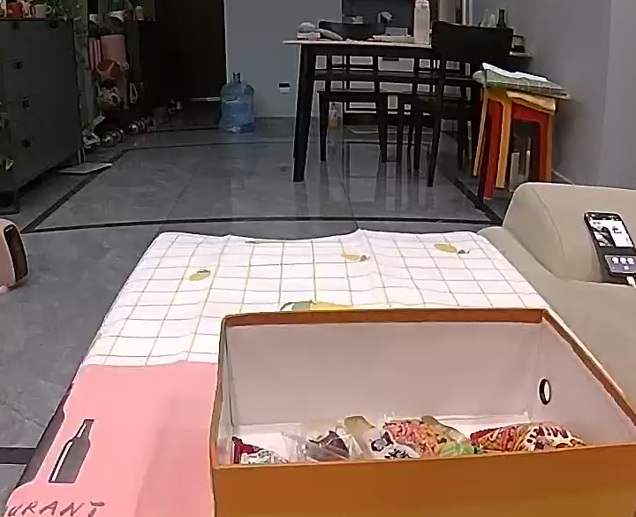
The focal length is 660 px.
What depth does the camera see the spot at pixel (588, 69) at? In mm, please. Approximately 2596 mm
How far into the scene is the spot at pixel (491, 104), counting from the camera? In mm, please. Approximately 2822 mm
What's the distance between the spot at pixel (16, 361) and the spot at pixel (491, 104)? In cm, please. Approximately 220.2 cm
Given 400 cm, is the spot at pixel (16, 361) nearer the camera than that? Yes
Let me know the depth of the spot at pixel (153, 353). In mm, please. Approximately 734 mm
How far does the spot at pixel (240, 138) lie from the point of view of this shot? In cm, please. Approximately 465.2 cm
